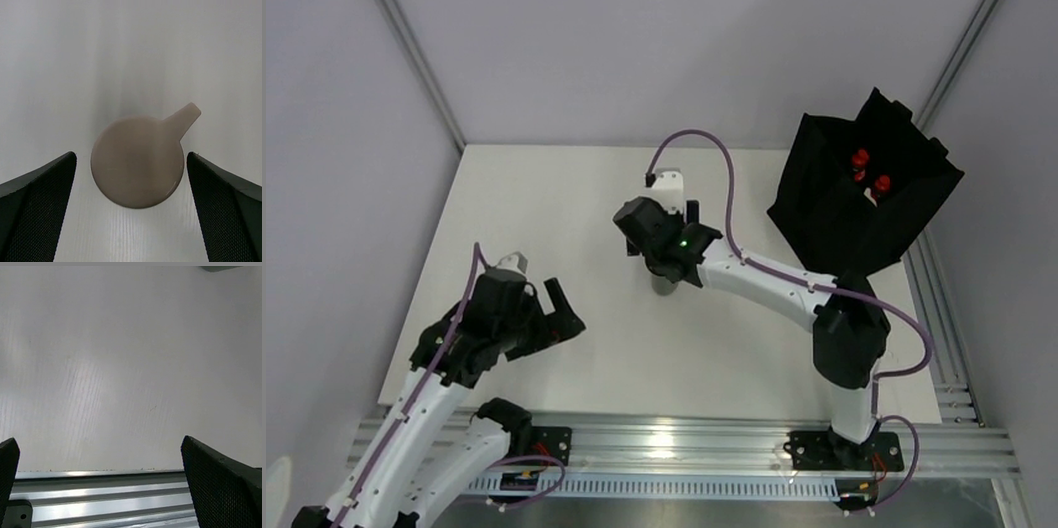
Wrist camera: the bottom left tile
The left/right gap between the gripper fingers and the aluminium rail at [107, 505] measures 9 millimeters right.
